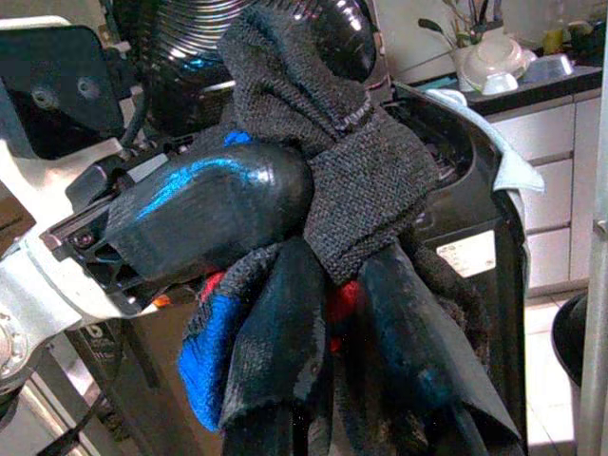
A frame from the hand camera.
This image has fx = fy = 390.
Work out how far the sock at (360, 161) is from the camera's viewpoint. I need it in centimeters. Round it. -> 8 centimetres
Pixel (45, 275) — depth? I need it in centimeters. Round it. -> 16 centimetres
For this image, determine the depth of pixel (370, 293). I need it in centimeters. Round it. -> 7 centimetres
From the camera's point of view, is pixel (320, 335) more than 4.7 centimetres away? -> yes
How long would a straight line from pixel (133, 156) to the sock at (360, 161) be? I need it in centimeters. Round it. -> 9 centimetres
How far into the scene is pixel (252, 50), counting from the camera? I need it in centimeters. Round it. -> 9 centimetres
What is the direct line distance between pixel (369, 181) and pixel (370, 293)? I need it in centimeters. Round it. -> 2 centimetres
